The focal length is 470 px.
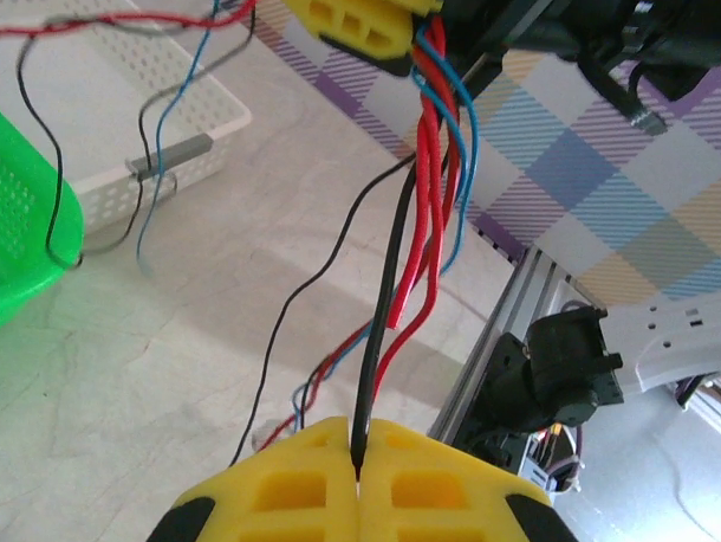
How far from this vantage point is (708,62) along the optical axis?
0.190 meters

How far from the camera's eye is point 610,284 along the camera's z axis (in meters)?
0.706

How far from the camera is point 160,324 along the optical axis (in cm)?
38.1

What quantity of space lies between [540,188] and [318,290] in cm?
39.4

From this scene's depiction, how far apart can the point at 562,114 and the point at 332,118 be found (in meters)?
0.312

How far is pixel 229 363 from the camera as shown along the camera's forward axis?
39.1 centimetres

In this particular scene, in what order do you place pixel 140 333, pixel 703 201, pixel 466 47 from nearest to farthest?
pixel 466 47, pixel 140 333, pixel 703 201

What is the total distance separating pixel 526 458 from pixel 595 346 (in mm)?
165

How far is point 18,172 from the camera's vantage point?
0.300 metres

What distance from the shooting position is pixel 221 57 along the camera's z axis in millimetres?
622

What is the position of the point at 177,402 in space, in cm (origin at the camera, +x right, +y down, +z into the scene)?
(-14.0, 10.1, 35.4)

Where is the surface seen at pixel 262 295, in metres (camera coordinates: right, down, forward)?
(-0.094, 0.023, 0.445)

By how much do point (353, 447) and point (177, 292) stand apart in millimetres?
363

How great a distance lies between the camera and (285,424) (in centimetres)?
38.4

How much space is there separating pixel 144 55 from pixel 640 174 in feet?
2.024

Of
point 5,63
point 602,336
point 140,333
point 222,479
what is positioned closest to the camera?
point 222,479

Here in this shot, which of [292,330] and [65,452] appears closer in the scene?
[65,452]

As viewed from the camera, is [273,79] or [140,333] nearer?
[140,333]

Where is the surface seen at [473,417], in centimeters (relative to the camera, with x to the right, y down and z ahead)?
(11.5, 14.9, 47.5)

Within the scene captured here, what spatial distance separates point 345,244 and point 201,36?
0.366 meters

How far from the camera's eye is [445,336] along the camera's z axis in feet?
1.735

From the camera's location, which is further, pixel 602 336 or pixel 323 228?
pixel 323 228

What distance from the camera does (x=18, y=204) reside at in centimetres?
31.0
